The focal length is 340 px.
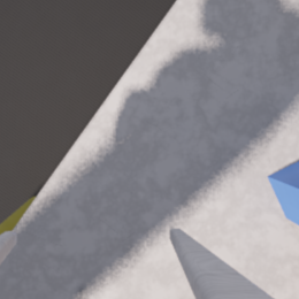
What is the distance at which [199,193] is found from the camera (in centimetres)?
30.5

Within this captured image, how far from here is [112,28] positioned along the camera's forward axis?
117.3cm

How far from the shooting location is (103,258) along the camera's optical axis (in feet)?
0.996

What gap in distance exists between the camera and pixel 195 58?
294 mm

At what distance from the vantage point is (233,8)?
0.293m

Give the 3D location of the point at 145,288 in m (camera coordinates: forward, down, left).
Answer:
(0.309, 0.122, 0.004)

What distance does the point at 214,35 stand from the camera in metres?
0.294

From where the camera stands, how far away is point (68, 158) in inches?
11.55

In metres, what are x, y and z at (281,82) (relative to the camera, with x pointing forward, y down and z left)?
(0.302, -0.058, -0.113)

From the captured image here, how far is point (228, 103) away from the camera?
0.300 meters

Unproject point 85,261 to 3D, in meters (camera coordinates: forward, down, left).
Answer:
(0.302, 0.098, 0.057)

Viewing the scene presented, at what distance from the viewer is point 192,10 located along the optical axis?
0.291 metres
